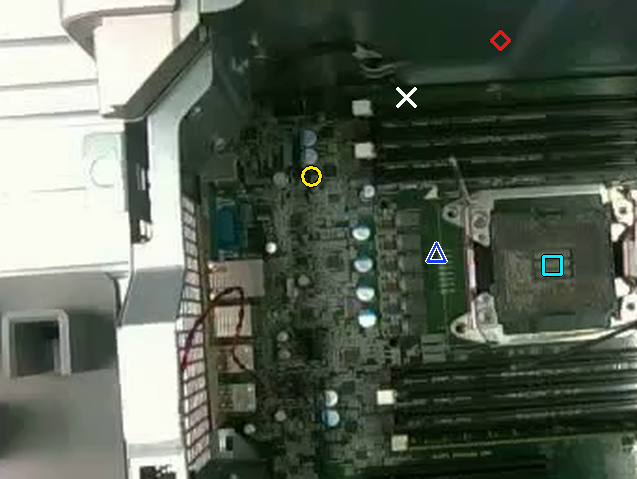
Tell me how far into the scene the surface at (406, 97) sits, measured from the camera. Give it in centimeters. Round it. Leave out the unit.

36

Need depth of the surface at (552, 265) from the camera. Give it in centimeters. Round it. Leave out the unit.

35

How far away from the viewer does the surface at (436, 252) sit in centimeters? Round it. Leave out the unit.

36

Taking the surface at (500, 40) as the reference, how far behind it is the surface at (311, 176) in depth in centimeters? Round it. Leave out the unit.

5

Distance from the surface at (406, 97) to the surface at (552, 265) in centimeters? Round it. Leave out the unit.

11

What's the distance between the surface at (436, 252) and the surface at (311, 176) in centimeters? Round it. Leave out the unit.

7

